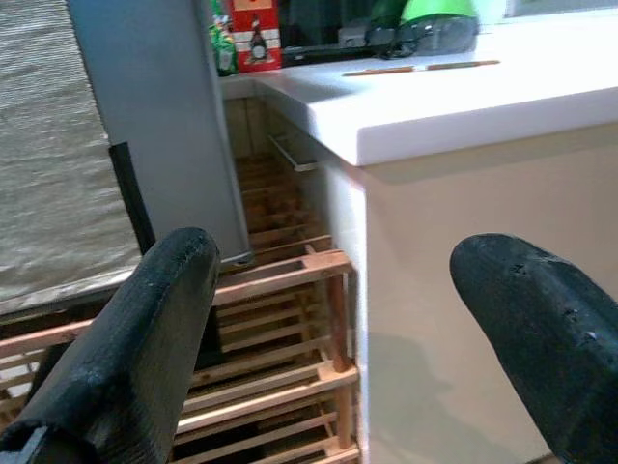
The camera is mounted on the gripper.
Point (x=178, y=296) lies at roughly 0.075 m from the camera.
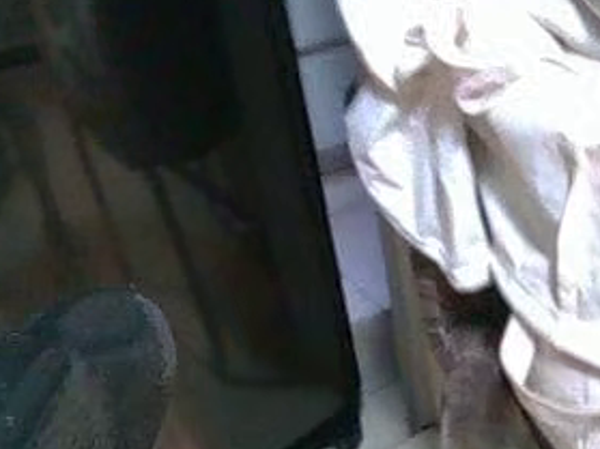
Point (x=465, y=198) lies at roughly 0.548 m from the camera.
